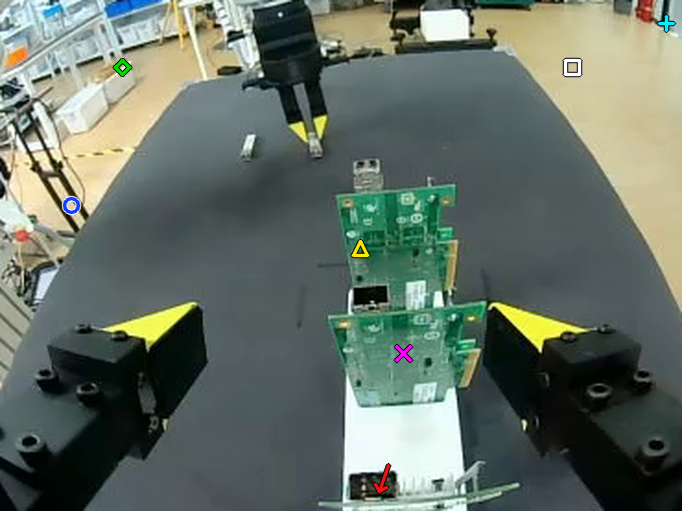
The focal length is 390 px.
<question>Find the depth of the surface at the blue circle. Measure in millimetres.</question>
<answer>About 1786 mm</answer>
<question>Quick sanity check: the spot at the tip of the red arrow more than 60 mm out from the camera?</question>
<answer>Yep</answer>
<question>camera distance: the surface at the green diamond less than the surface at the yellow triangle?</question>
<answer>Nope</answer>
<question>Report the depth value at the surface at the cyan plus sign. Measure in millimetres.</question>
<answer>About 2410 mm</answer>
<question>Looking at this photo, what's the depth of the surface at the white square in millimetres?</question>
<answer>About 2017 mm</answer>
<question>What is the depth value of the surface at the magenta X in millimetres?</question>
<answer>About 185 mm</answer>
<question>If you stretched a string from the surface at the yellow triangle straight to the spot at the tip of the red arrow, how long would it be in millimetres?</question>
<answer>About 153 mm</answer>
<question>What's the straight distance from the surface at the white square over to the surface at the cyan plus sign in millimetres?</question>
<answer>About 2162 mm</answer>
